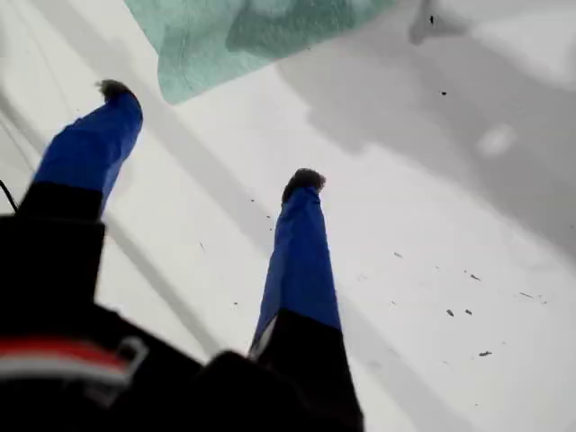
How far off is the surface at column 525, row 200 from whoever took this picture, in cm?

About 16.1 cm.

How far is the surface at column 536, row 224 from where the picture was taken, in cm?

About 16.3 cm.

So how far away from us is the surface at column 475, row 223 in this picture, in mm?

About 176 mm.

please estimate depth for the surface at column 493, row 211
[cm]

About 17.0 cm.

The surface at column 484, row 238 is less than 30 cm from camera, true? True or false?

True.

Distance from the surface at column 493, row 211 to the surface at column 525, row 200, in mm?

About 12 mm.

